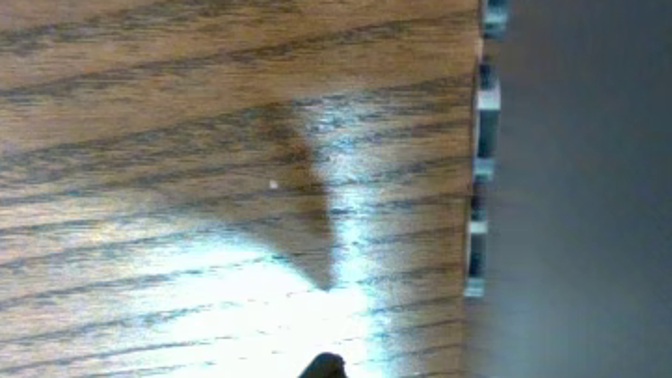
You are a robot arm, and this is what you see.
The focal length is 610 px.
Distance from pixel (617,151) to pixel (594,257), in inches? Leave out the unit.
0.8
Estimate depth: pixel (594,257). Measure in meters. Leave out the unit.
0.104
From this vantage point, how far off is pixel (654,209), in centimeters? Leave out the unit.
10.0
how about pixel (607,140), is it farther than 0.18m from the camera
no
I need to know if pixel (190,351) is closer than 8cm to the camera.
no
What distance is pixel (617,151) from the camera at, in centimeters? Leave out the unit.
9.5
